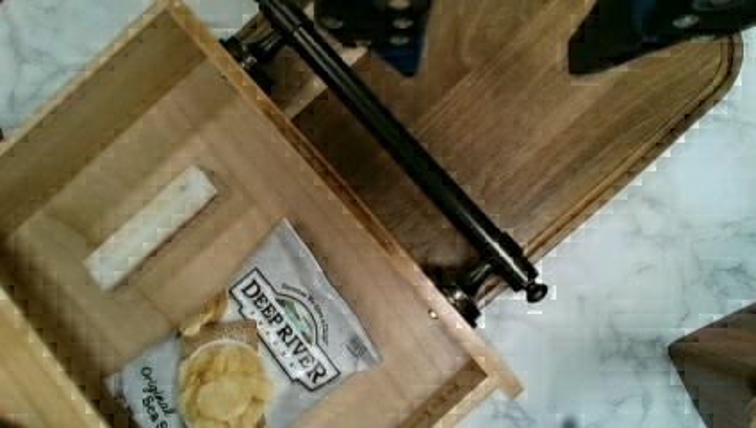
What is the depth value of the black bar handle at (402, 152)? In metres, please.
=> approx. 0.380 metres
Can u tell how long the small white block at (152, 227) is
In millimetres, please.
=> approx. 113 millimetres
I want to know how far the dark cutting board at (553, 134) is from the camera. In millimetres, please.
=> approx. 439 millimetres
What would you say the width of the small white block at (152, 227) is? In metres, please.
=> approx. 0.030 metres
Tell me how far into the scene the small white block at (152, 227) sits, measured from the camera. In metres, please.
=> approx. 0.418 metres
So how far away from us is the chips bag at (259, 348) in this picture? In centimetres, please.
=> approx. 39.8 centimetres
